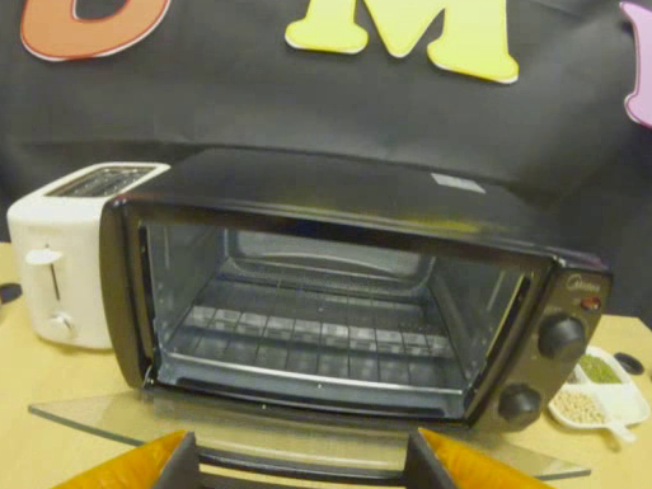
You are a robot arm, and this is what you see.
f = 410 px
1. farther from camera: the spot at pixel (261, 426) or the spot at pixel (359, 37)?
Of the pair the spot at pixel (261, 426) and the spot at pixel (359, 37), the one farther out is the spot at pixel (359, 37).
2. I'd like the distance from the camera to the spot at pixel (235, 314).
In this image, the depth of the spot at pixel (235, 314) is roughly 36.7 cm.
3. Find the depth of the spot at pixel (176, 474).
Seen from the camera, the spot at pixel (176, 474) lies at a depth of 10.7 cm.
4. The spot at pixel (235, 314) from the spot at pixel (587, 200), distance?
The 3D distance between the spot at pixel (235, 314) and the spot at pixel (587, 200) comes to 61.4 cm.
5. Distance of the spot at pixel (209, 400) from the lens?
From where the picture was taken, the spot at pixel (209, 400) is about 28.3 cm away.
